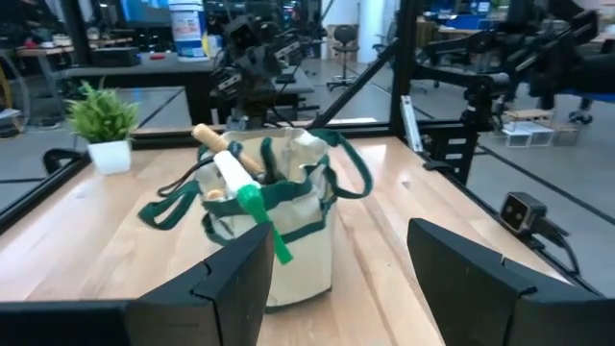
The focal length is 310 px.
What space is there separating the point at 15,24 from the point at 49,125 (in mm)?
1165

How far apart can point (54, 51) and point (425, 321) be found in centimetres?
473.3

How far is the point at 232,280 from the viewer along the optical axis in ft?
0.22

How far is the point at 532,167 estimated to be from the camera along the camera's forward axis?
259.4 centimetres

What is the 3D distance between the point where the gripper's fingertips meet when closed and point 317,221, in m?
0.16

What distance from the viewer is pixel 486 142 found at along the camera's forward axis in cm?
314.8

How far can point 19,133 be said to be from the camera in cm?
354.6

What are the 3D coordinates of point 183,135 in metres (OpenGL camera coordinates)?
(-0.320, 0.103, -0.782)

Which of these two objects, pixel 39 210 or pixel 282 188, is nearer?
pixel 282 188

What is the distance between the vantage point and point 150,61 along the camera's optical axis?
1117 mm

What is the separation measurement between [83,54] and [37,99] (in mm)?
3989

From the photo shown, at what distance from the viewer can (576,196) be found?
216.6 centimetres

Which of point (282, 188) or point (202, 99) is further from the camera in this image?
point (202, 99)

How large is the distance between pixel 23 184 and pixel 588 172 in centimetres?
455.9

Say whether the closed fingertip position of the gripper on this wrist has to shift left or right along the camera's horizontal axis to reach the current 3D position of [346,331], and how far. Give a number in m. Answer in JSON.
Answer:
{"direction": "right", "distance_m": 0.025}

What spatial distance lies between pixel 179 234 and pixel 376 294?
0.28 meters

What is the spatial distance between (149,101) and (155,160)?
3.47m

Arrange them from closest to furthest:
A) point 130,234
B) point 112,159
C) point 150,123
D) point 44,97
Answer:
point 130,234 < point 112,159 < point 150,123 < point 44,97

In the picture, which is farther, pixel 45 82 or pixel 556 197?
pixel 45 82

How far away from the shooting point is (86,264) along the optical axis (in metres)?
0.39

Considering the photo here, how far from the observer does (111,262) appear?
0.39 metres

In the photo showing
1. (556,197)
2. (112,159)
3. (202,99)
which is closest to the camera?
(112,159)

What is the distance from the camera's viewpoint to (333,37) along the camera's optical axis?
5007 mm

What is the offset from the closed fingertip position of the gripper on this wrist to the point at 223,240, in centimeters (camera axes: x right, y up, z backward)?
(-8.4, -3.6, -15.7)

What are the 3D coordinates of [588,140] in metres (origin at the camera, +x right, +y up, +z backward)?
(2.833, 0.358, -3.131)

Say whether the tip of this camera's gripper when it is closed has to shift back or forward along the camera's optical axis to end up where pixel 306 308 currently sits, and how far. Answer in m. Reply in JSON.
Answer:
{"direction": "forward", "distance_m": 0.218}

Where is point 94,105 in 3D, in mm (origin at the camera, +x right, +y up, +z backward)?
(-396, 130, -567)
